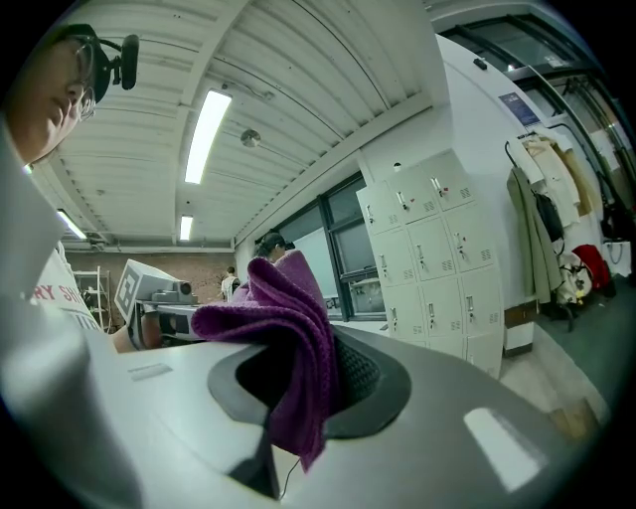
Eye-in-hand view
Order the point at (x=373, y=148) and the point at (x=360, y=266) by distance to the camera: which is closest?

the point at (x=373, y=148)

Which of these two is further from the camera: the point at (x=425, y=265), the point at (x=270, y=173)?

the point at (x=270, y=173)

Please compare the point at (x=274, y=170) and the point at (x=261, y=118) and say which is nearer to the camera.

the point at (x=261, y=118)

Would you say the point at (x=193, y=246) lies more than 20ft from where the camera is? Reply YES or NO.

NO

